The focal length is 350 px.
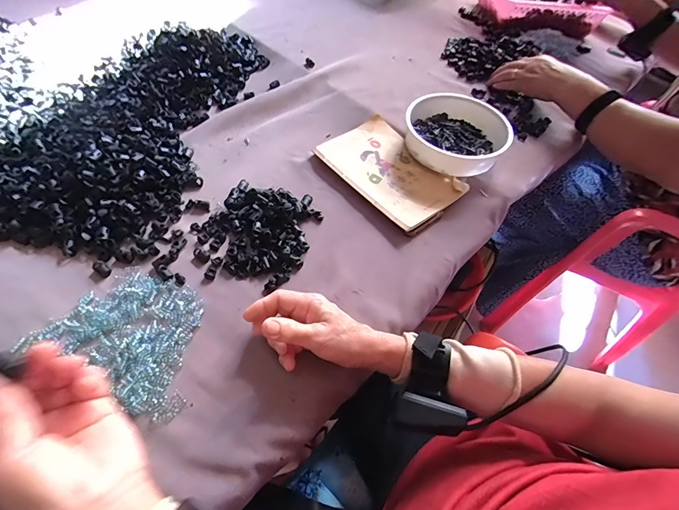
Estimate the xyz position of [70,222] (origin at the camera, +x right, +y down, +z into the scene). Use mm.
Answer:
(-330, -39, 434)

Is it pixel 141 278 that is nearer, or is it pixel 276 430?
pixel 276 430

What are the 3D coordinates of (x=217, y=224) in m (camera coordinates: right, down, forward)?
(-0.163, -0.041, 0.470)

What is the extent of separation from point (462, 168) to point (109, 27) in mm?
776

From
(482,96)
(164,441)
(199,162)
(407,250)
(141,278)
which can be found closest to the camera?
(164,441)

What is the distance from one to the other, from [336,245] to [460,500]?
0.995ft

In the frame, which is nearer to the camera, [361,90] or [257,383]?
[257,383]

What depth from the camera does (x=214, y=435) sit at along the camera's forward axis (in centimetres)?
33.2

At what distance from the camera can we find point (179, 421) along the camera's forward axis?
337 mm

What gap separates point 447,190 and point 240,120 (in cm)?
35.9

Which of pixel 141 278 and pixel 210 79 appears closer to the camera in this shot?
pixel 141 278

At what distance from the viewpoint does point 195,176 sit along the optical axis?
20.35 inches

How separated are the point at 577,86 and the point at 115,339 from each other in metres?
0.802

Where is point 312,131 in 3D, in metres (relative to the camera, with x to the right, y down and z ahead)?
(-0.047, -0.212, 0.609)

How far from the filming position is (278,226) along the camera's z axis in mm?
466

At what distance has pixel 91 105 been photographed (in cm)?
55.4

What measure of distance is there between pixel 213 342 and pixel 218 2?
2.651ft

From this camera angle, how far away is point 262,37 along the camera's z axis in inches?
29.11

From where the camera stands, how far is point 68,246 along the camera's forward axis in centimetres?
42.8

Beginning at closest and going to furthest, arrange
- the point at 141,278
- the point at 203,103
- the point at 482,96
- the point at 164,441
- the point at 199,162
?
1. the point at 164,441
2. the point at 141,278
3. the point at 199,162
4. the point at 203,103
5. the point at 482,96

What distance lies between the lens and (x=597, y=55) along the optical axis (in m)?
0.933

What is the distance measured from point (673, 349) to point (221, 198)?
1553mm

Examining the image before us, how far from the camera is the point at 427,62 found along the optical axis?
760mm
